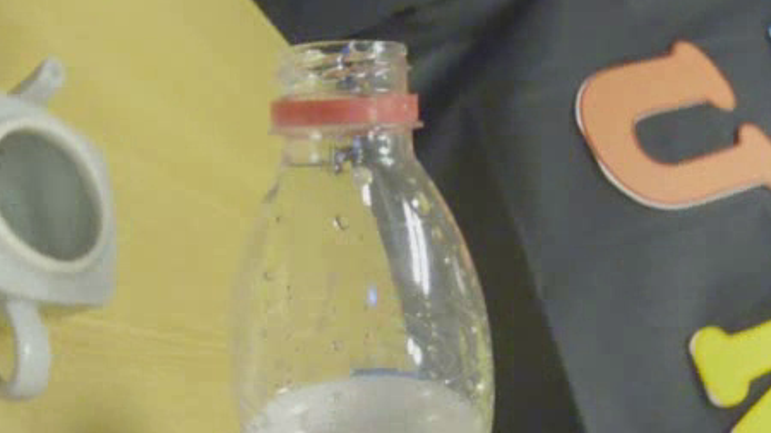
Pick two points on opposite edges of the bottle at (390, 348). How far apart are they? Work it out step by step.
Actual span ≈ 5.1 cm
Endpoints: (235, 361), (488, 340)
Span in pixels = √((488 − 235)² + (361 − 340)²) = 254 px
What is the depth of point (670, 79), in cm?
71.7
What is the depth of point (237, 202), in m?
0.405
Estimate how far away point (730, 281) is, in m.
0.637
